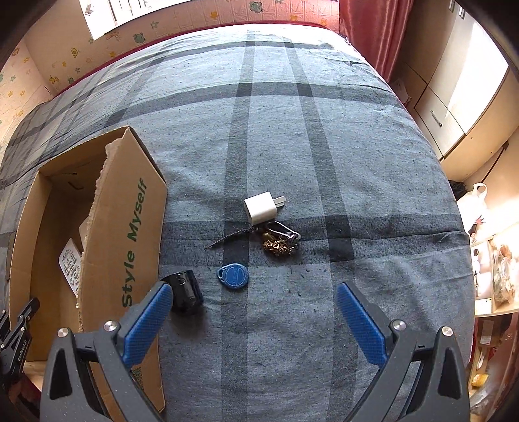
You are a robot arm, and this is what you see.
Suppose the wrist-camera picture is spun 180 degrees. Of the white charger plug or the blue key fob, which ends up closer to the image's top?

The blue key fob.

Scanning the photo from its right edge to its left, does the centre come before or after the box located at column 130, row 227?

Before.

